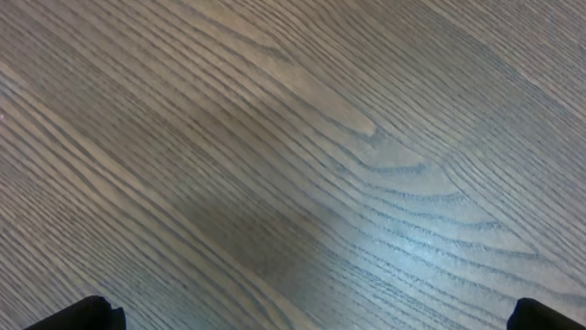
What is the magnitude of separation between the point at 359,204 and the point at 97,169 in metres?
0.168

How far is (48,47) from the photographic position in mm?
259

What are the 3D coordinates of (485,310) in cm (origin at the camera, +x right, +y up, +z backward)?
(12.3, -9.3, -23.9)

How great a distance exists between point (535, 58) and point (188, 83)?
23.4 cm

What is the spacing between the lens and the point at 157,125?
252 mm

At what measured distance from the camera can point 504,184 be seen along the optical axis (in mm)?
249

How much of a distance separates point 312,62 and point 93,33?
146mm

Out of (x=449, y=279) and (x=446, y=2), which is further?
(x=446, y=2)

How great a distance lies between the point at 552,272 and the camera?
24.2 centimetres

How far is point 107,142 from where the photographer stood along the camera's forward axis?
0.821ft

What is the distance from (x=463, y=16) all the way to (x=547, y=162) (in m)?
0.113

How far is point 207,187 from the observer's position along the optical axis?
247mm

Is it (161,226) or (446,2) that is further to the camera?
(446,2)

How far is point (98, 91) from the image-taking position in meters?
0.255

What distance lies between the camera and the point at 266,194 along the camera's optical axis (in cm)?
24.7

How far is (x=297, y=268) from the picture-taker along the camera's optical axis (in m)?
0.241

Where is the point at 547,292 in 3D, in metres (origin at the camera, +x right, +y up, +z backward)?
(0.164, -0.082, -0.240)

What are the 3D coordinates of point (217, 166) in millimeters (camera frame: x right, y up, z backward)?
(-48, -1, -249)

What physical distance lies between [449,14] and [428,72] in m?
0.044

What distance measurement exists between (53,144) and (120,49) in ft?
0.247
